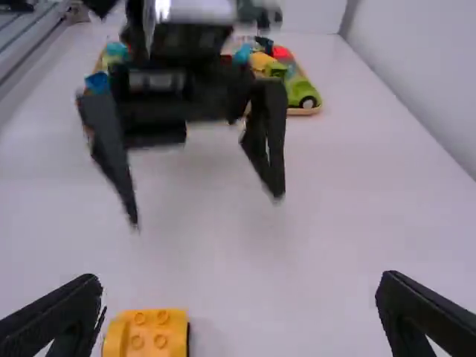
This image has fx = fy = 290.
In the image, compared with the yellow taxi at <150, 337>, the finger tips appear higher.
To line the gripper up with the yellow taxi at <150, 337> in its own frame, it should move 6.4 centimetres left and 11.6 centimetres down.
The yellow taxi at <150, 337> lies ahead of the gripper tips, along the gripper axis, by 6.6 centimetres.
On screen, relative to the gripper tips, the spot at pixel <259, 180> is higher.
